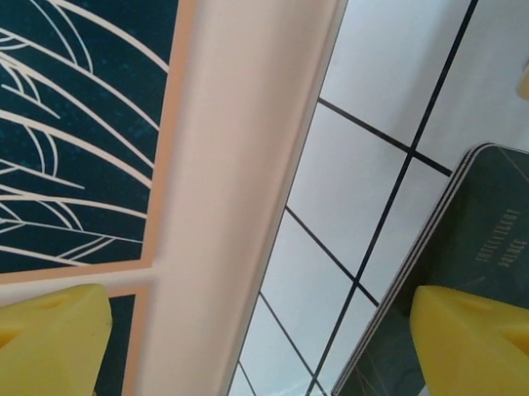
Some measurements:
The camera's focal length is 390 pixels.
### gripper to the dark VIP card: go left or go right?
Right!

